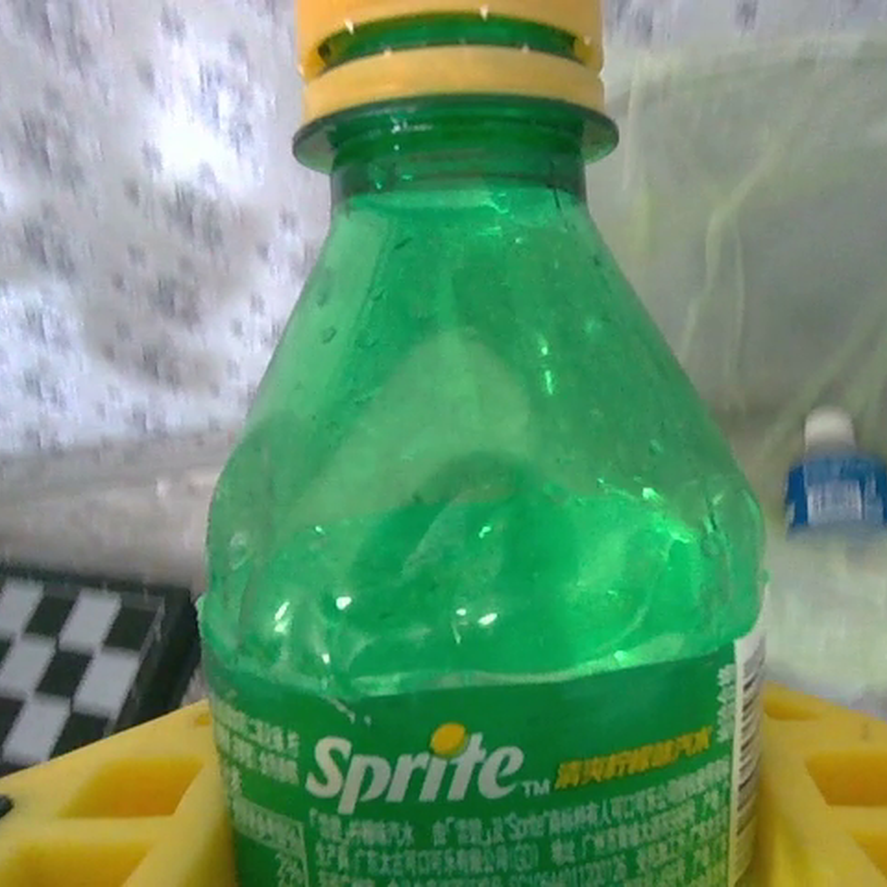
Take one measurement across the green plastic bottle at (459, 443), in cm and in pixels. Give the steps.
True span ≈ 5.0 cm
Edge pixels: (239, 443), (725, 443)
Span in pixels = 725 - 239 = 486 px
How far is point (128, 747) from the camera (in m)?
0.07
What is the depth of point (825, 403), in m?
0.49
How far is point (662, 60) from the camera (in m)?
0.33
